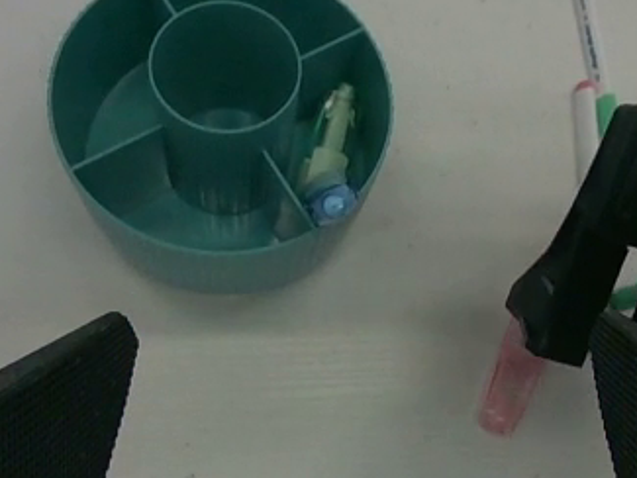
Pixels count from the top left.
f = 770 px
fingertips → the round teal plastic organiser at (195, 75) ... 23.9 centimetres
